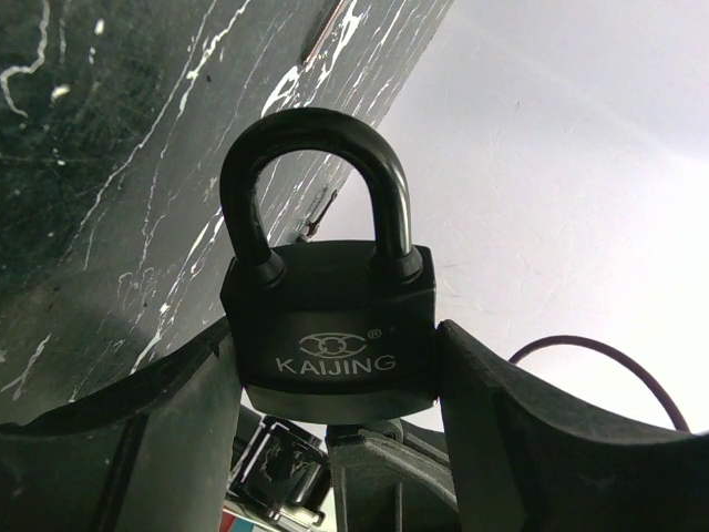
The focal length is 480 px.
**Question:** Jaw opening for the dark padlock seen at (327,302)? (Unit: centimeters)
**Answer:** Roughly 5.0 centimeters.

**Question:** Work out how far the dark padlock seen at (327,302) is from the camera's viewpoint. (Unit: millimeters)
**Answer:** Roughly 111 millimeters.

